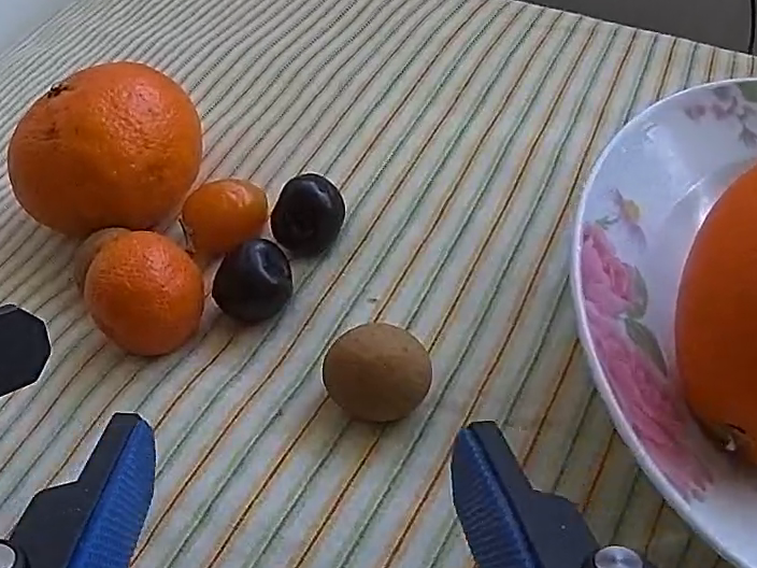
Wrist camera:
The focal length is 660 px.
Input: If a loop walks image rows from top to bottom, which of the big orange at (x=108, y=145) or the lone kiwi does it hit last? Return JSON.
Output: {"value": "the lone kiwi"}
Input: After rotating the photo 90 degrees clockwise, is the lone kiwi higher or lower than the big orange at (x=108, y=145)? Return JSON.
Output: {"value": "lower"}
Input: If the lone kiwi started tipping sideways toward the big orange at (x=108, y=145), which side of the lone kiwi, right or left as the camera sees it, would need a brace? Return JSON.
Output: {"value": "left"}
Input: When a scanner sweeps this picture from top to bottom, does it reach the lone kiwi later than the big orange at (x=108, y=145)? Return JSON.
Output: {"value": "yes"}
